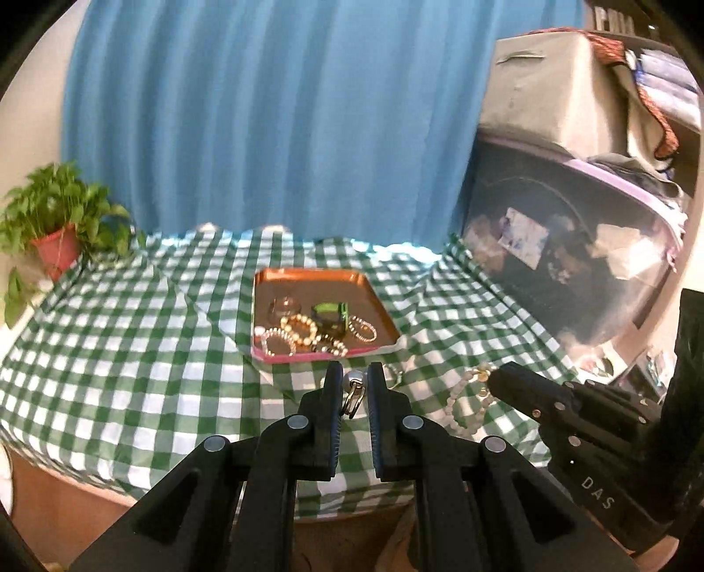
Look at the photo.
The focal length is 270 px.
does the spot at pixel (200, 90) exceed 0.3 m in distance from the camera
[A] No
[B] Yes

B

Estimate the real-world distance between the spot at pixel (473, 454) and the spot at pixel (323, 468).
[A] 0.045 m
[B] 0.069 m
[C] 0.166 m
[D] 0.107 m

A

What's the camera's distance to the spot at pixel (176, 436)?
[A] 0.534 m
[B] 2.488 m
[C] 0.247 m
[D] 1.152 m

C

Seen from the camera, which is farther off, the spot at pixel (510, 334) or the spot at pixel (473, 454)?
[A] the spot at pixel (510, 334)
[B] the spot at pixel (473, 454)

A

what's the real distance the spot at pixel (336, 439) to the spot at pixel (488, 355)
[A] 0.124 m
[B] 0.247 m
[C] 0.495 m

C

From where this photo was taken, how far away is the spot at pixel (336, 439)?
[A] 0.077 m
[B] 0.020 m
[C] 0.039 m

A

What's the distance to the spot at pixel (488, 355) from the camera position?
[A] 0.310 m
[B] 0.483 m
[C] 0.198 m
[D] 0.753 m

B

